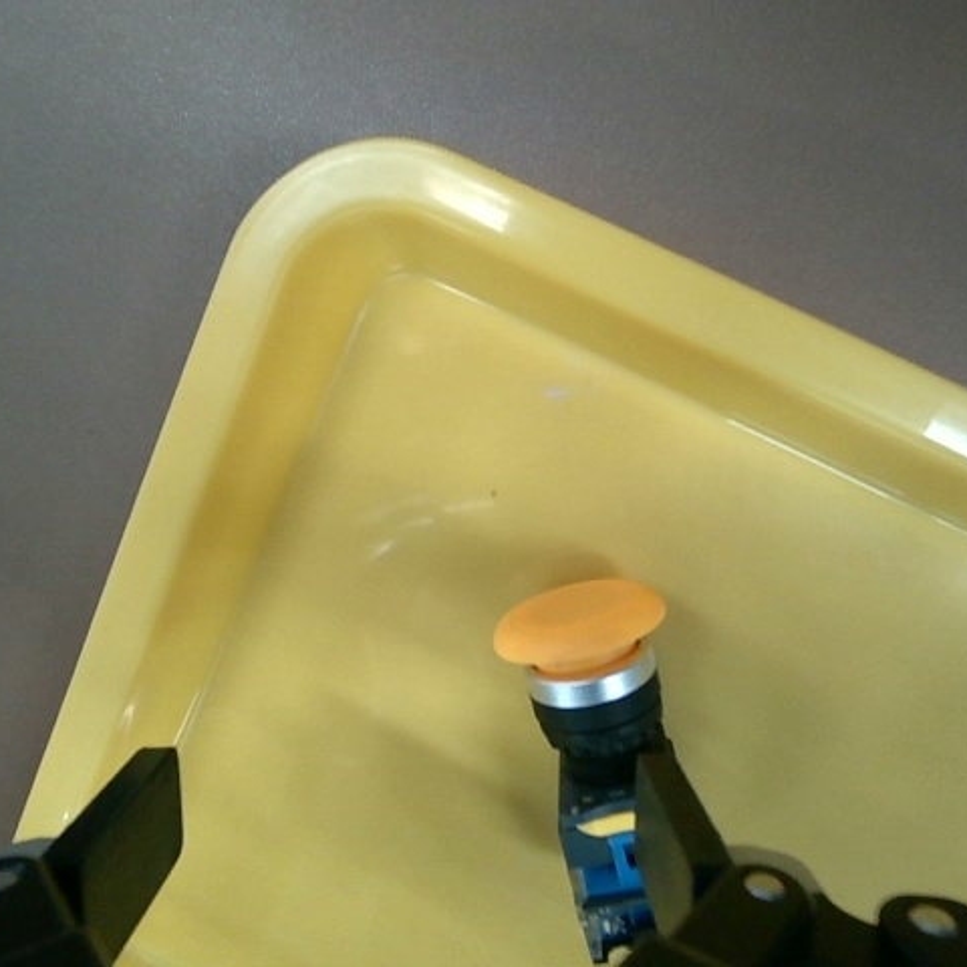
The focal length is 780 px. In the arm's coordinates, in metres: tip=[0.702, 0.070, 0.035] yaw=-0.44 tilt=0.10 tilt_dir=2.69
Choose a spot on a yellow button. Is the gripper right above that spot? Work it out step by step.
Yellow button: at (575, 629)
Where the gripper would land: (437, 703)
Error right in the image ~ 0.034 m
Error up in the image ~ 0.026 m
Image right, in the arm's axes = (cos(yaw), sin(yaw)) = (cos(-0.44), sin(-0.44)) = (0.905, -0.426)
Image up, in the arm's axes = (-sin(yaw), cos(yaw)) = (0.426, 0.905)
Move = error right * image right + error up * image up = 0.034 * (0.905, -0.426) + 0.026 * (0.426, 0.905) = (0.042, 0.009) m
Target = tip + move = (0.702, 0.070) + (0.042, 0.009) = (0.744, 0.079) m
Distance to move = sqrt(0.042**2 + 0.009**2) = 0.043 m
Lined up (within 0.02 m)? 0.043 >= 0.02, so no
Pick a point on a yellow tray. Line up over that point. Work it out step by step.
Yellow tray: at (458, 401)
Where the gripper would land: (437, 703)
Error right in the image ~ 0.007 m
Error up in the image ~ 0.077 m
Image right, in the arm's axes = (cos(yaw), sin(yaw)) = (cos(-0.44), sin(-0.44)) = (0.905, -0.426)
Image up, in the arm's axes = (-sin(yaw), cos(yaw)) = (0.426, 0.905)
Move = error right * image right + error up * image up = 0.007 * (0.905, -0.426) + 0.077 * (0.426, 0.905) = (0.039, 0.067) m
Target = tip + move = (0.702, 0.070) + (0.039, 0.067) = (0.741, 0.137) m
Distance to move = sqrt(0.039**2 + 0.067**2) = 0.078 m
Lined up before the move (within 0.02 m)? 0.078 >= 0.02, so no
